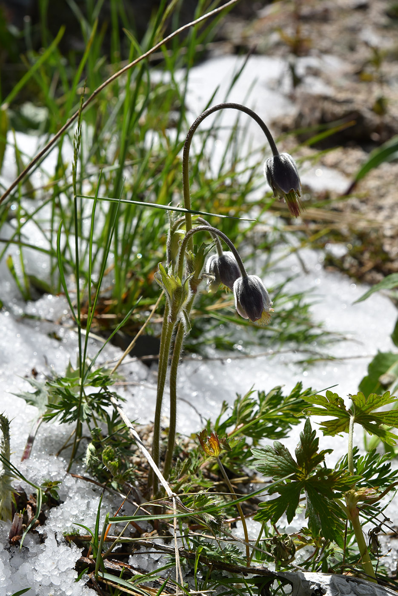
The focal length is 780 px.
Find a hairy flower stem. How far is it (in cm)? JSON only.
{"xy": [160, 387], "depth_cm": 34.3}
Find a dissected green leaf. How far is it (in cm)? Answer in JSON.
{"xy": [305, 484], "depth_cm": 31.6}
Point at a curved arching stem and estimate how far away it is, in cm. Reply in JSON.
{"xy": [189, 141], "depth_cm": 32.5}
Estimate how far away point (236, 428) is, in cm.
37.6
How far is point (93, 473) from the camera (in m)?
0.36
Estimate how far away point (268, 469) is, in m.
0.32
